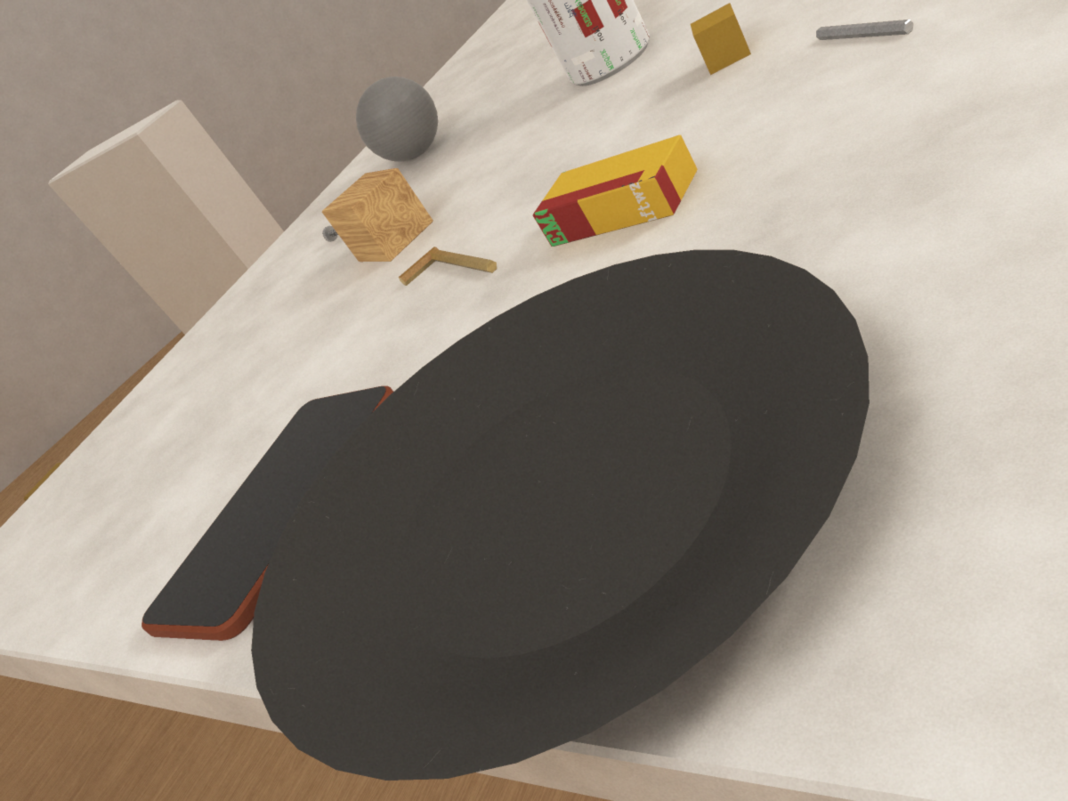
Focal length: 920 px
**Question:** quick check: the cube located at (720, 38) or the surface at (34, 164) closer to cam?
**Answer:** In the comparison between the cube located at (720, 38) and the surface at (34, 164), the closer to the camera is the cube located at (720, 38).

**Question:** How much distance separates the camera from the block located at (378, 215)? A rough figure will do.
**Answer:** The distance from the camera to the block located at (378, 215) is 594 millimetres.

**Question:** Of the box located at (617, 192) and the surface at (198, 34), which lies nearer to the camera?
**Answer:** Between the box located at (617, 192) and the surface at (198, 34), the one closer to the camera is the box located at (617, 192).

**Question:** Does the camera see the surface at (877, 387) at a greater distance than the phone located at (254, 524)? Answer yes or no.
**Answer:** No

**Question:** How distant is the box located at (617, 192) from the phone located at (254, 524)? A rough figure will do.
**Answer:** The distance of the phone located at (254, 524) from the box located at (617, 192) is about 229 millimetres.

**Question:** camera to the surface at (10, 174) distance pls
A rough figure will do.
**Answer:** The surface at (10, 174) lies at roughly 3006 millimetres from the camera.

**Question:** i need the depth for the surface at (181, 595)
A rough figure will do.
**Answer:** The range from the camera to the surface at (181, 595) is 393 millimetres.

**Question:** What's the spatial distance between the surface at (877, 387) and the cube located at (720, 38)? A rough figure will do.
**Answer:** The straight-line distance between the surface at (877, 387) and the cube located at (720, 38) is 336 millimetres.

